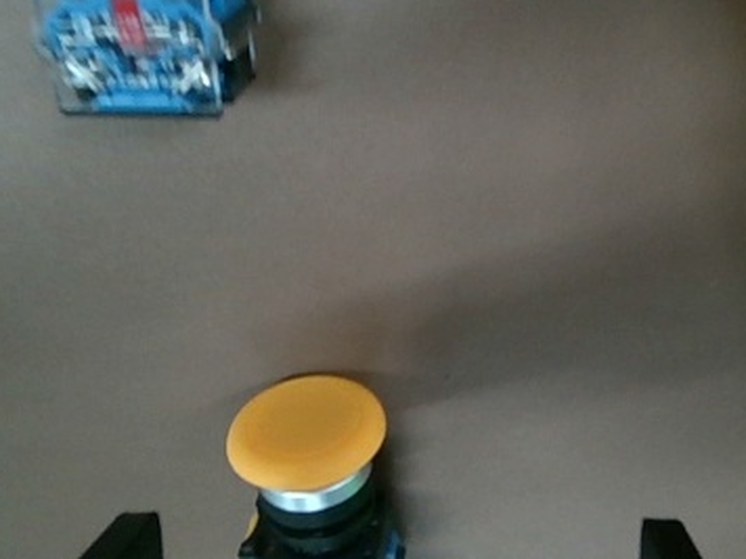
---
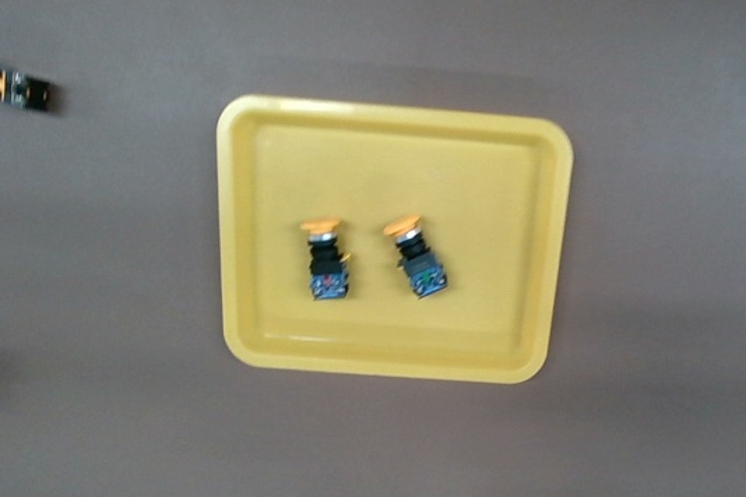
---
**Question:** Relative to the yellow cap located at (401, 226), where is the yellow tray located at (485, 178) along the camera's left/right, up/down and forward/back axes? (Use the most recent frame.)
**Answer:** Right 0.08 m, up 0.05 m and forward 0.01 m

